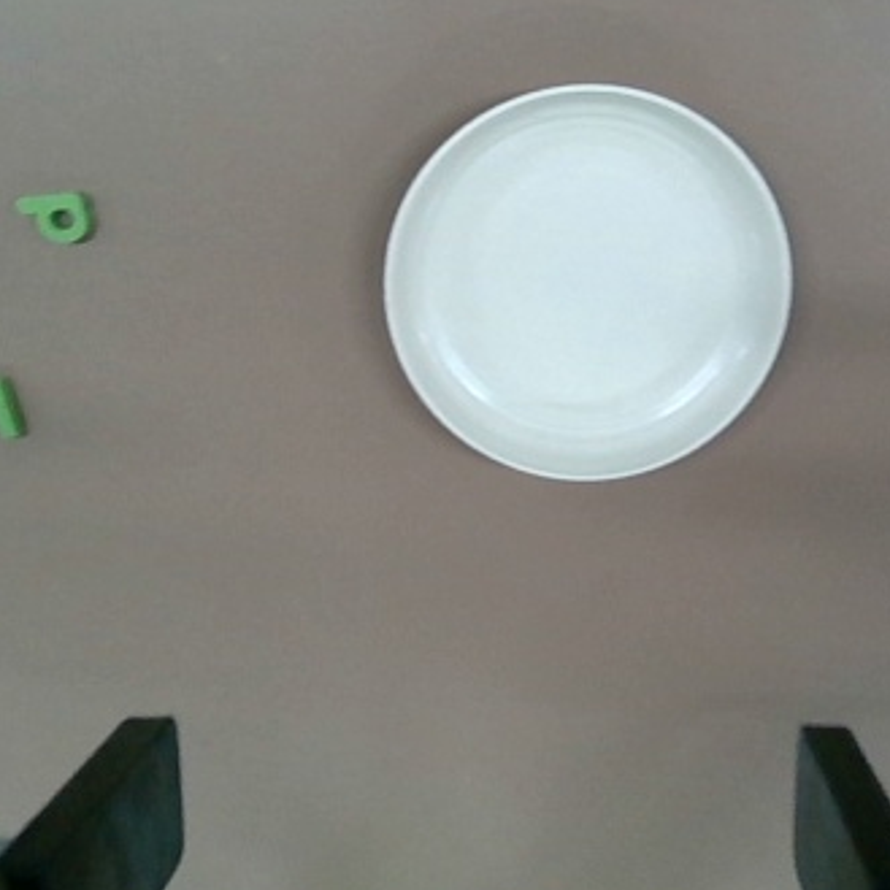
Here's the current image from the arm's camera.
Would you mind estimating how wide the empty beige plate is?
Approximately 0.201 meters.
What's the distance to the empty beige plate from the camera position?
Approximately 0.535 meters.
